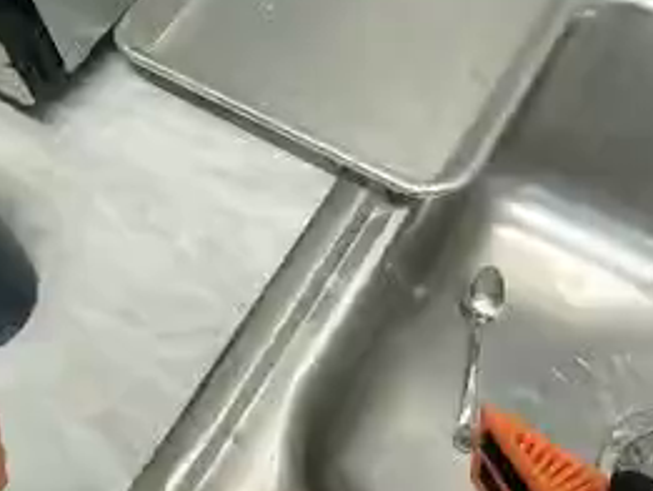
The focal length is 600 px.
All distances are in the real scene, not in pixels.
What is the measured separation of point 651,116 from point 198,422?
0.379 m

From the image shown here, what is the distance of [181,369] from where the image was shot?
294mm

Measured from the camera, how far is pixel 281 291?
0.312 m

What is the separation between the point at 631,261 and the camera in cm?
53.0

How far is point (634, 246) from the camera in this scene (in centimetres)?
52.8

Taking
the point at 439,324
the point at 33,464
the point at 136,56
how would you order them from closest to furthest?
the point at 33,464
the point at 136,56
the point at 439,324

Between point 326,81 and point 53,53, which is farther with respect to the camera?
point 326,81

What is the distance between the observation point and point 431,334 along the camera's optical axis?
1.686 feet

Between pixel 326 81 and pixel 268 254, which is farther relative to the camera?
pixel 326 81

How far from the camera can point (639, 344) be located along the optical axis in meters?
0.518

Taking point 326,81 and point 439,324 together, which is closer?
point 326,81

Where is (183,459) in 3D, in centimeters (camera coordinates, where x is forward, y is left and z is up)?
(27.4, 6.9, -10.5)

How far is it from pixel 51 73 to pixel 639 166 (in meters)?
0.423

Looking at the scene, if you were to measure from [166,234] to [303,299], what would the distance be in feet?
0.280

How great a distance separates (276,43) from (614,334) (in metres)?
0.359

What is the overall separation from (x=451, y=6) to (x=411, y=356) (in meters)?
0.265

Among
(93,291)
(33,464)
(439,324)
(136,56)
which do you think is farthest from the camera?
(439,324)

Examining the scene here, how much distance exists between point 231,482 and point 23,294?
0.143 meters

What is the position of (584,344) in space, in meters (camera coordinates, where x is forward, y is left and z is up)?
(0.518, -0.207, -0.084)

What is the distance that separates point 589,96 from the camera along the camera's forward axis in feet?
1.524

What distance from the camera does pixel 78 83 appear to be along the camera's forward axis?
36.1cm

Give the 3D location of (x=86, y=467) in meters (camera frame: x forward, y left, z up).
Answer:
(0.272, 0.119, -0.110)

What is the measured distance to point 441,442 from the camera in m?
0.482
